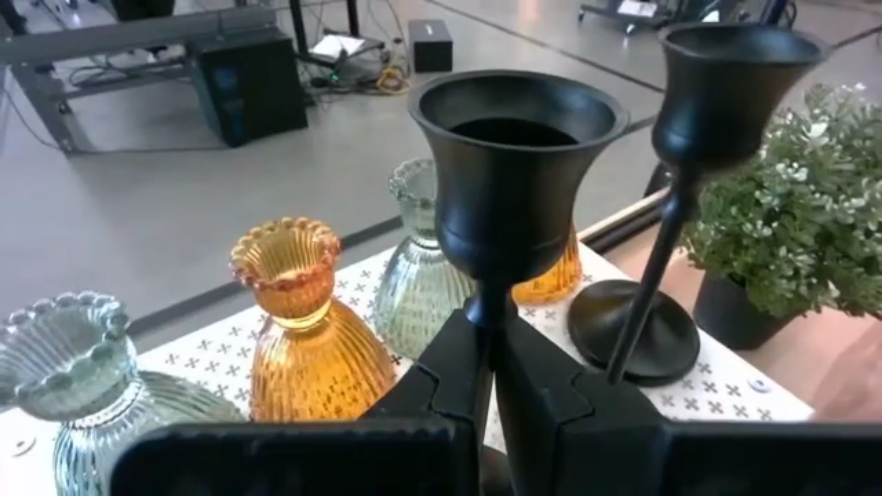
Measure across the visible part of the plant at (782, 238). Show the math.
Real size ≈ 14.0 cm
Edges: (782, 112), (782, 314)
Size in the image = 314 - 112 = 202 px
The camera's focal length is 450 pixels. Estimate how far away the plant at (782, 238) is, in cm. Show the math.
Depth = focal length × real size / size in the image = 450 × 14.0 / 202 = 31.2 cm
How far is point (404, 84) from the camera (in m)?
2.920
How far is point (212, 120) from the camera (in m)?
2.282
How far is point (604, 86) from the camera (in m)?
2.919
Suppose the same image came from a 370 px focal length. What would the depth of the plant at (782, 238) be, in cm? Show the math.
Depth = focal length × real size / size in the image = 370 × 14.0 / 202 = 25.6 cm
